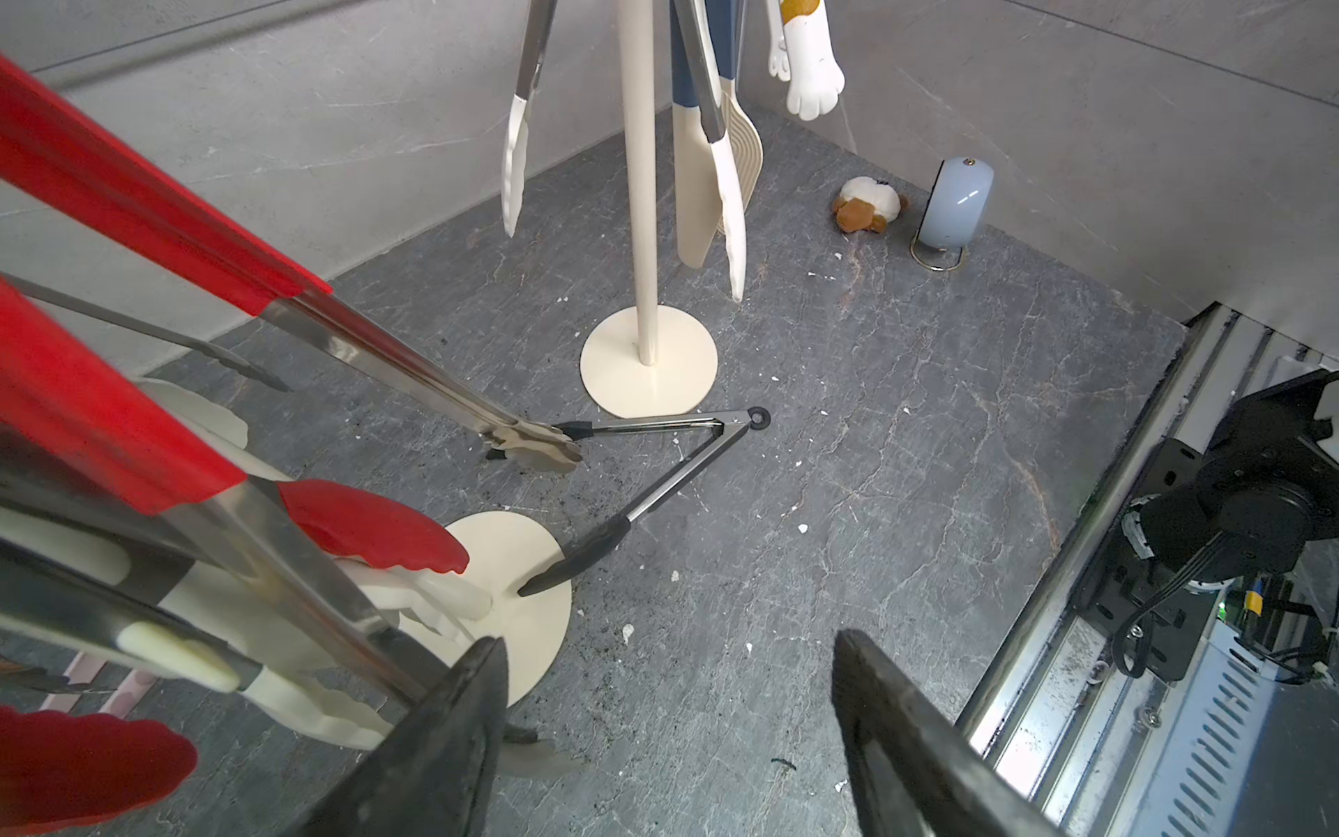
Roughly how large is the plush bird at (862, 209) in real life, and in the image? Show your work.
Real size ≈ 7.7 cm
Opposite edges: (845, 231), (886, 182)
Size in the image = sqrt((886 - 845)^2 + (231 - 182)^2) = 64 px
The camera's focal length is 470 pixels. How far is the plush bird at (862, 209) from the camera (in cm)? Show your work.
Distance = focal length * real size / size in the image = 470 * 7.7 / 64 = 56.5 cm
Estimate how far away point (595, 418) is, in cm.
44.9
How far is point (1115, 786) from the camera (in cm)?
29.7
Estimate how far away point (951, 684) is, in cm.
32.9
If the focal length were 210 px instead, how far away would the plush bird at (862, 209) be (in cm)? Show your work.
Distance = focal length * real size / size in the image = 210 * 7.7 / 64 = 25.3 cm
